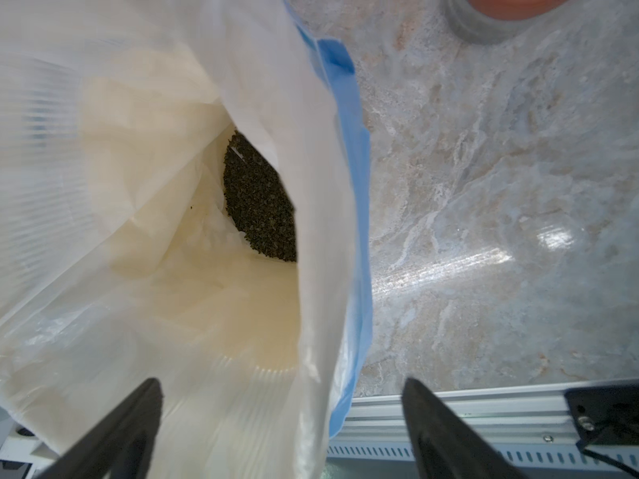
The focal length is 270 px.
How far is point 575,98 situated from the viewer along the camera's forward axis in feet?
0.914

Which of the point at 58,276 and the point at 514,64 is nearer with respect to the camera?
the point at 58,276

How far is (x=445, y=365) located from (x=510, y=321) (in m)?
0.102

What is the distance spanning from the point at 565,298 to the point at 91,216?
0.492 m

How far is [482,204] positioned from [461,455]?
1.007 feet

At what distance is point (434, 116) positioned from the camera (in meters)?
0.308

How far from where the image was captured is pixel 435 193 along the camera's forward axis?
1.093 feet

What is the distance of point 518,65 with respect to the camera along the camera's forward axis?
0.916ft

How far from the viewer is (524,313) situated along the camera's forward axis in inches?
13.94

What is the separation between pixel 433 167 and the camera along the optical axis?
0.325m

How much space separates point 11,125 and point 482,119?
15.73 inches

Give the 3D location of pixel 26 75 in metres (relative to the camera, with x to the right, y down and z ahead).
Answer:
(-0.184, -0.096, 0.146)

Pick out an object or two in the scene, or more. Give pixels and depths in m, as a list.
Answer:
- moldy tea leaves (259, 199): 0.362 m

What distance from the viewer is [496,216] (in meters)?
0.326

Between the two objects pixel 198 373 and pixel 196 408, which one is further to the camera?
pixel 198 373

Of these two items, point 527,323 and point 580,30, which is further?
point 527,323

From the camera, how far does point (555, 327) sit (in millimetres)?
350

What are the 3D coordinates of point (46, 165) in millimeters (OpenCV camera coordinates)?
(-206, -52, 176)
